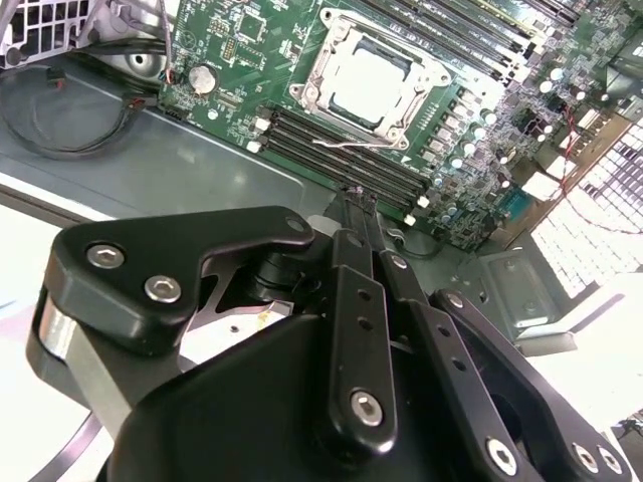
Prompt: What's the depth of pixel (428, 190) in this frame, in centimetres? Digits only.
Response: 31.9

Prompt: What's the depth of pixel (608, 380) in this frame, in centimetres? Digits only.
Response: 49.5

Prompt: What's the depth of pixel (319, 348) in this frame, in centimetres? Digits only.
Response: 8.0

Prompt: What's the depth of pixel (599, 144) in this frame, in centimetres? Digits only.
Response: 27.9

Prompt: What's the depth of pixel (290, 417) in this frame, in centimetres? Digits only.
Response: 6.5

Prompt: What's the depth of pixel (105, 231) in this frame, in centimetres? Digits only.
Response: 8.0

